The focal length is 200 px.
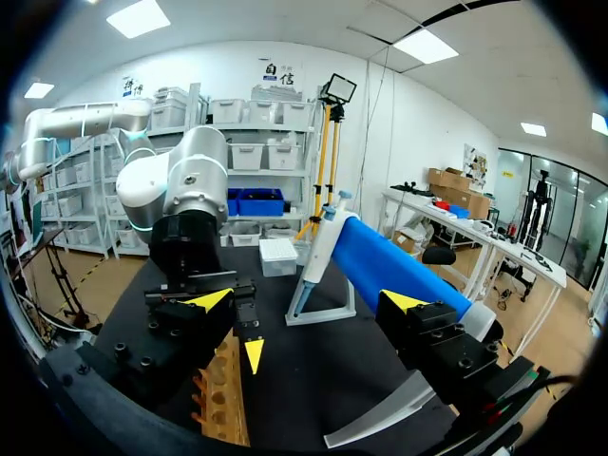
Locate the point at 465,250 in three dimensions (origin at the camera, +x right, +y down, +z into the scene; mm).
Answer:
(2621, 469, 2571)

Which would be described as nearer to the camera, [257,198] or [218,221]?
[218,221]

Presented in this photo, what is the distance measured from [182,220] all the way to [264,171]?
1.653 meters

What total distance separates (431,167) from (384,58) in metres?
1.924

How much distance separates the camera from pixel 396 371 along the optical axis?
0.273 meters

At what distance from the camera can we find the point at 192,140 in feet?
0.886

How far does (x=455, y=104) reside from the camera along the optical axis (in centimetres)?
259.6

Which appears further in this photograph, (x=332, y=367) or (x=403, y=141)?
(x=403, y=141)

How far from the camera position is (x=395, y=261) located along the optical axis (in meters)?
0.179

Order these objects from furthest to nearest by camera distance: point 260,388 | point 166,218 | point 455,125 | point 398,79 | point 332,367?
point 455,125, point 398,79, point 332,367, point 260,388, point 166,218

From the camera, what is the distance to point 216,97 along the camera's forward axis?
5.928 ft

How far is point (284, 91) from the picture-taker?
6.456ft

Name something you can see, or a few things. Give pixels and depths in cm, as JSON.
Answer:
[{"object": "pipette", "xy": [324, 245], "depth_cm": 28.4}]

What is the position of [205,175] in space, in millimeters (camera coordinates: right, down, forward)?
(-136, -63, 237)

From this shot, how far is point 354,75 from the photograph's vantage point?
81.93 inches

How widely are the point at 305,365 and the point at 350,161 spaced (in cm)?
245.2

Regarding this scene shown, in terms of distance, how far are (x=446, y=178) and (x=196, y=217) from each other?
334.5cm

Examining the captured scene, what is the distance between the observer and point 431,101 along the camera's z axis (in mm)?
2444
